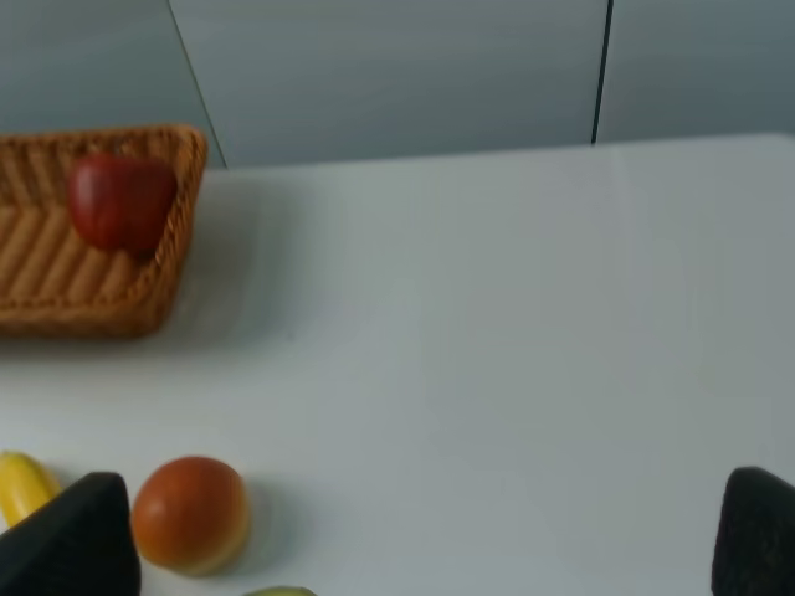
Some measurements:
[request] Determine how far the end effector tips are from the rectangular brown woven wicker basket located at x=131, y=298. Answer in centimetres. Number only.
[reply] 41.4
